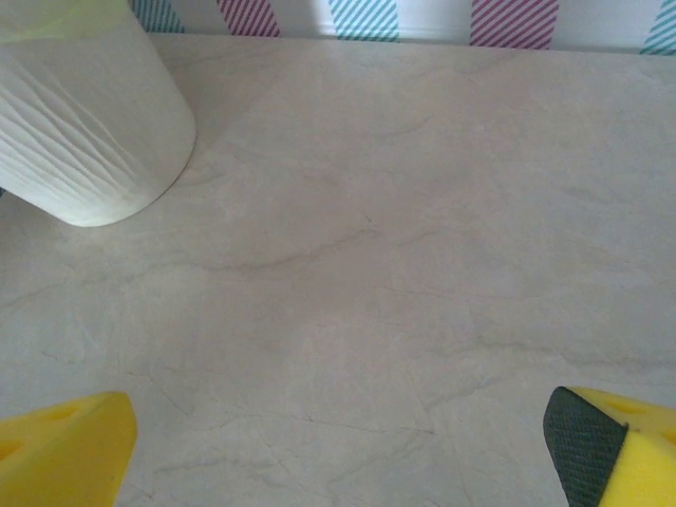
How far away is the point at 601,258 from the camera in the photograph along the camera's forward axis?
34.1 centimetres

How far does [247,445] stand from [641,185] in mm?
405

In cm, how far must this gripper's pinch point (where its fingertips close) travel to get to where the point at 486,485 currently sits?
25.7

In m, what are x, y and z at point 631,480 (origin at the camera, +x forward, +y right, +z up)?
(0.068, 0.050, -0.037)

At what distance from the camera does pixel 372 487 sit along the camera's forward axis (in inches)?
12.02

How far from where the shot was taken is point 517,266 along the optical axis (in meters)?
0.355

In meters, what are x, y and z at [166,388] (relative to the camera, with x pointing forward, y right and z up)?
(0.380, -0.154, -0.123)

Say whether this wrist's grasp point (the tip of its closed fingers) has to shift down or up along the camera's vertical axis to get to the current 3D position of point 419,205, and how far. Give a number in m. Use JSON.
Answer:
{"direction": "up", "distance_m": 0.083}

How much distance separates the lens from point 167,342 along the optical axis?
1.318 feet

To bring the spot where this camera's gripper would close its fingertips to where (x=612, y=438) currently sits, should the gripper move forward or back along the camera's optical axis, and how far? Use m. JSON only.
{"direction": "back", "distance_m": 0.020}

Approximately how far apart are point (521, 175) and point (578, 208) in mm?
59

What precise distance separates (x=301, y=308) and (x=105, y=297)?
0.226m

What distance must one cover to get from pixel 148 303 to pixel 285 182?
193 millimetres

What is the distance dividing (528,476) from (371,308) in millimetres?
169

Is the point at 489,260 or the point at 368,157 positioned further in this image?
the point at 368,157

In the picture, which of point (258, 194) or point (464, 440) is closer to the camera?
point (464, 440)

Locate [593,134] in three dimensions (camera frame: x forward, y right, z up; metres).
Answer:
(0.395, 0.250, 0.116)

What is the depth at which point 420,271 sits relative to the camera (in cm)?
37.3

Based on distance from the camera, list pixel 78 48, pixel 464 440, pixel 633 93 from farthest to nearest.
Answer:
1. pixel 633 93
2. pixel 78 48
3. pixel 464 440

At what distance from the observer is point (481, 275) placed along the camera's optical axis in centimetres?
35.9

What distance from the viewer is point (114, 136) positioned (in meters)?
0.410

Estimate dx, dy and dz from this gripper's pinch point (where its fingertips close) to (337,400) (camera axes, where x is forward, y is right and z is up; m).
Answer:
(0.247, 0.002, -0.084)

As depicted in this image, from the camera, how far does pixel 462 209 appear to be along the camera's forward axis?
0.392 metres

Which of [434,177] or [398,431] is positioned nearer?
[398,431]

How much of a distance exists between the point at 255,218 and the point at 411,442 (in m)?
0.266

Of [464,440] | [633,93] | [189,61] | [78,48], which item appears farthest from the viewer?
[189,61]

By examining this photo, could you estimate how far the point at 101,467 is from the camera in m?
0.081
